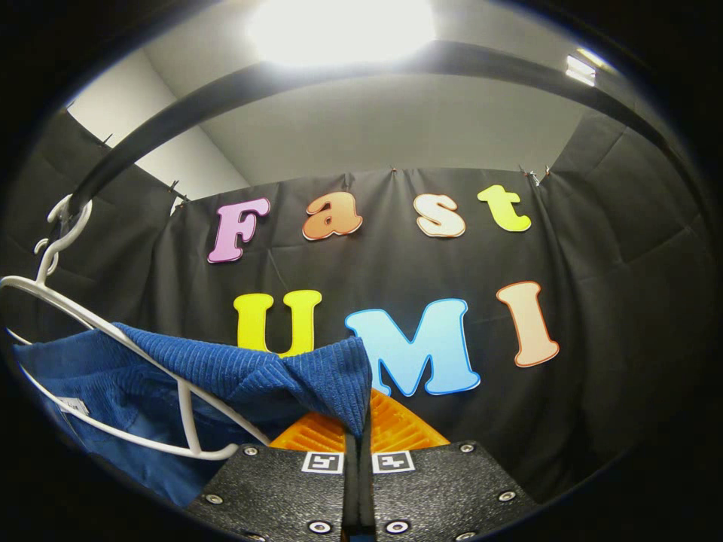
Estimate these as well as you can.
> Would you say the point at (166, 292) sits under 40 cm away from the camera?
no
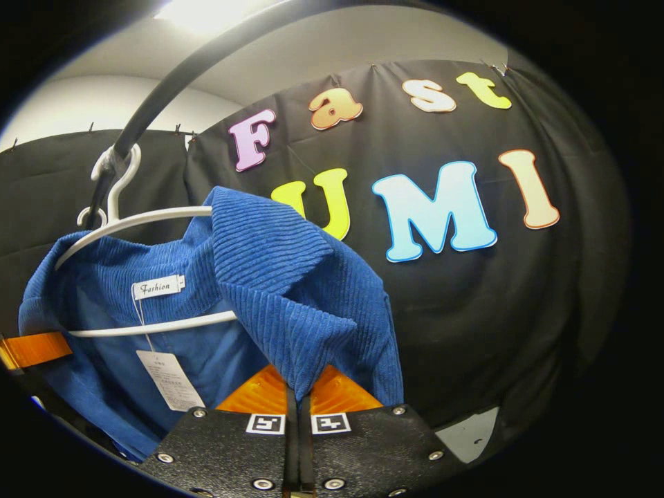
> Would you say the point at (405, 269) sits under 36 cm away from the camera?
no
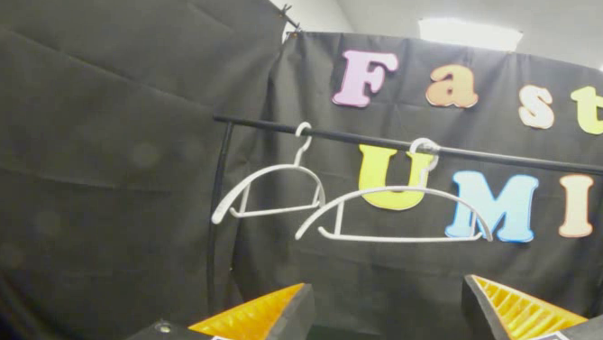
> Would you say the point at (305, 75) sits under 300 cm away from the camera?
yes
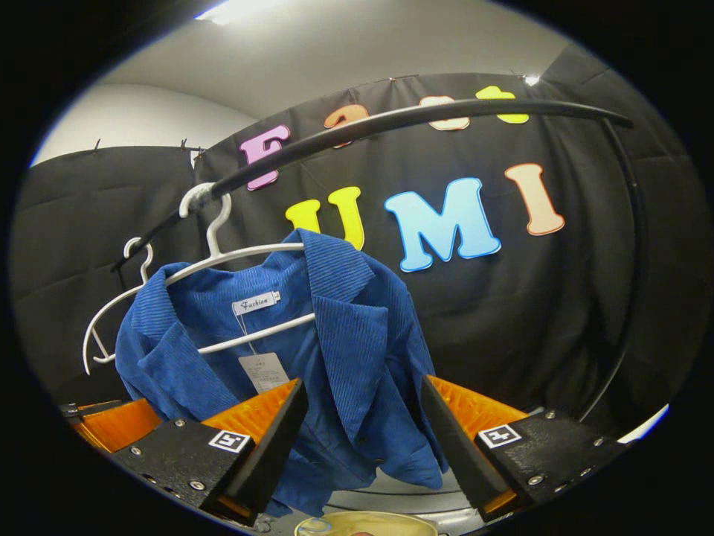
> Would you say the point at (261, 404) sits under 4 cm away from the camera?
no
